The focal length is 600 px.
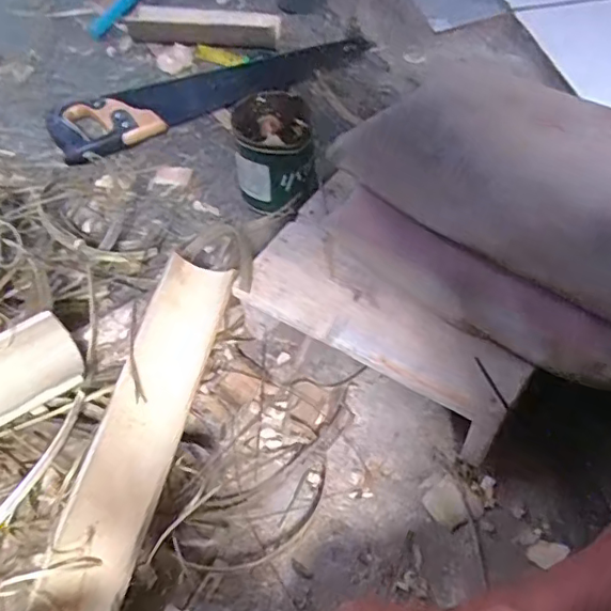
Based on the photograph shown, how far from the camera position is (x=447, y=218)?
20.58 inches

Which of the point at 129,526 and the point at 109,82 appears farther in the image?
the point at 109,82

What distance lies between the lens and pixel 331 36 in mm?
949

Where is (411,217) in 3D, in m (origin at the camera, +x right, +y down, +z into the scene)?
(0.095, -0.079, 0.536)

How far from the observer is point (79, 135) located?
0.794 metres

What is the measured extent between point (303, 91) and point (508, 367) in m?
0.513

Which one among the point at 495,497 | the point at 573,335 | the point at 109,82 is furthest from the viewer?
the point at 109,82

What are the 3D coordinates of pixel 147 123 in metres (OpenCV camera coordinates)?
(-0.205, -0.237, 0.779)

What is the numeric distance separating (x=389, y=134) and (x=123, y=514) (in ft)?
1.419

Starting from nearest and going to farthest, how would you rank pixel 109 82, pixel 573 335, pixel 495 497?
pixel 573 335, pixel 495 497, pixel 109 82

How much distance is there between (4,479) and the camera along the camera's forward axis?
0.555m

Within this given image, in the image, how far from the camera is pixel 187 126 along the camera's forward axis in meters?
0.824

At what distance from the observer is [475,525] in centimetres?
52.8

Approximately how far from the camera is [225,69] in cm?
86.1

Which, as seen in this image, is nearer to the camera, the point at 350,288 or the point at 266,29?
the point at 350,288

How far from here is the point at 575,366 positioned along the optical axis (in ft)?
1.625

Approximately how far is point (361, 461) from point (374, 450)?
0.017m

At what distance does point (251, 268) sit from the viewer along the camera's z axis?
1.940ft

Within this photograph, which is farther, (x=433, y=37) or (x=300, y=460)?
(x=433, y=37)

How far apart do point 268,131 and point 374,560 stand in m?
0.482

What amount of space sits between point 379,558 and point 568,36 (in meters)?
0.838

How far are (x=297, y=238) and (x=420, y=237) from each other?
0.451 feet

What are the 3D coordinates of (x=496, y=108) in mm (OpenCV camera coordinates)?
(205, -212, 643)
